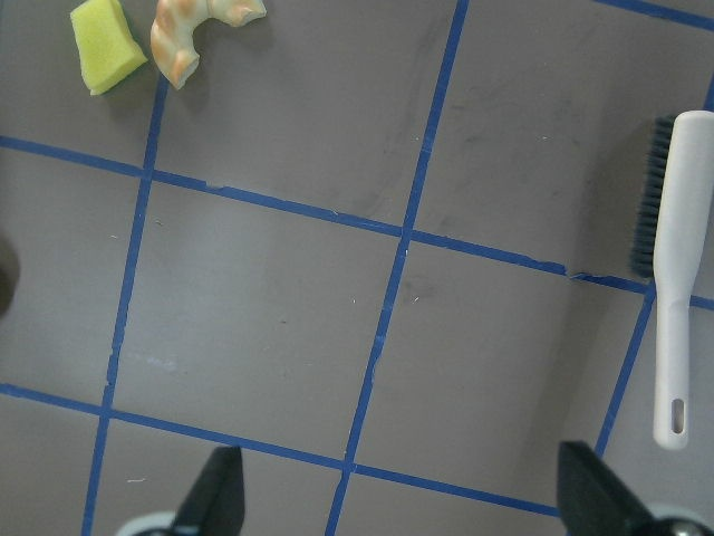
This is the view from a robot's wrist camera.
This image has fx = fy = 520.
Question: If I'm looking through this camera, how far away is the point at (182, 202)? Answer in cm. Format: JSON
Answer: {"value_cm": 47.7}

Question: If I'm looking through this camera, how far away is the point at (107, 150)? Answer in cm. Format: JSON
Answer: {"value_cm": 47.0}

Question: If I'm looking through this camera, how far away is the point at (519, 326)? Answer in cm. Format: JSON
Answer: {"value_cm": 49.1}

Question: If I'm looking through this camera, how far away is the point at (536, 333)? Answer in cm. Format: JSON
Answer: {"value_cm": 49.2}

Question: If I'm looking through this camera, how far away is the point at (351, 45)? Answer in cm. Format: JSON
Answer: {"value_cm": 45.4}

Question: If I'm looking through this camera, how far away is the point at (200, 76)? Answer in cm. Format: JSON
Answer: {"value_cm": 46.0}

